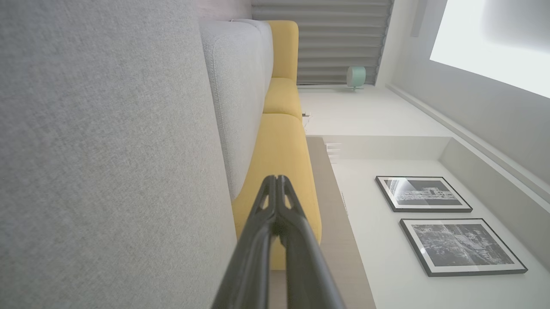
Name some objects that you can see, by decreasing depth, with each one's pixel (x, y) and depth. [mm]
gray curtain: [335, 35]; 3269 mm
mint green lamp: [355, 75]; 3062 mm
black framed picture: [403, 194]; 1705 mm
black framed picture: [444, 247]; 1274 mm

